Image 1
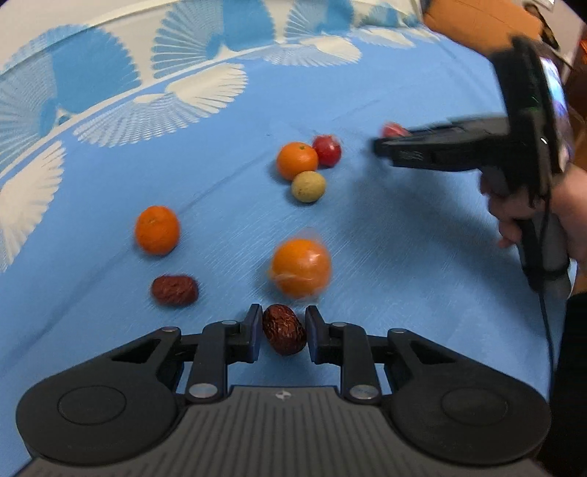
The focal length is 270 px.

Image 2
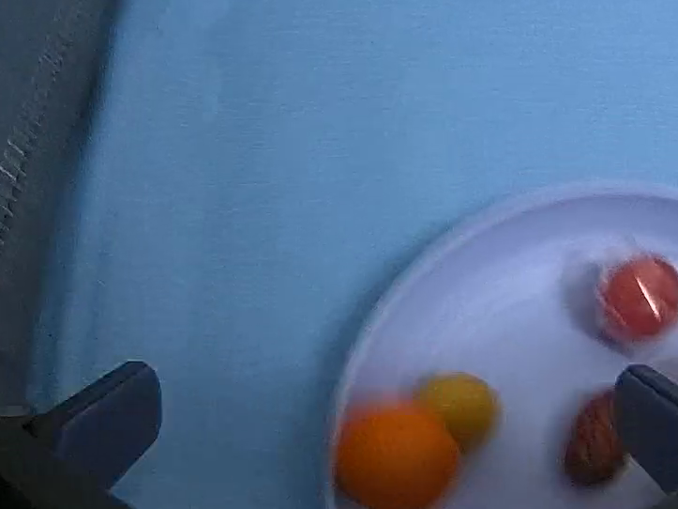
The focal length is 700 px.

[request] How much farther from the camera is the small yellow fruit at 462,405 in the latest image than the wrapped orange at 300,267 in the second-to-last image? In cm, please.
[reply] 5.6cm
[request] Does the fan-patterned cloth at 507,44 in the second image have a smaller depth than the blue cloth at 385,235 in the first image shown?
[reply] no
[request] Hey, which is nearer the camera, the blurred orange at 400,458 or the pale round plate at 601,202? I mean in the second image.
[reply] the blurred orange
